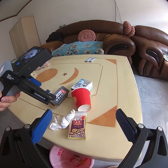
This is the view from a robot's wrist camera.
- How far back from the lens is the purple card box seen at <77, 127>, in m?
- 0.236 metres
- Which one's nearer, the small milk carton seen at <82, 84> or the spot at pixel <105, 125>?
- the spot at pixel <105, 125>
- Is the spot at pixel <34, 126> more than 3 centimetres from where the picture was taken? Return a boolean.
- true
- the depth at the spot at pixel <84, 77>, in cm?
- 48.2 centimetres
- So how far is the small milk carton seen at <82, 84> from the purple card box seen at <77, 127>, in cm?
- 19.5 centimetres
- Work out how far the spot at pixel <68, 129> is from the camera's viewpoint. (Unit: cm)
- 25.3 centimetres
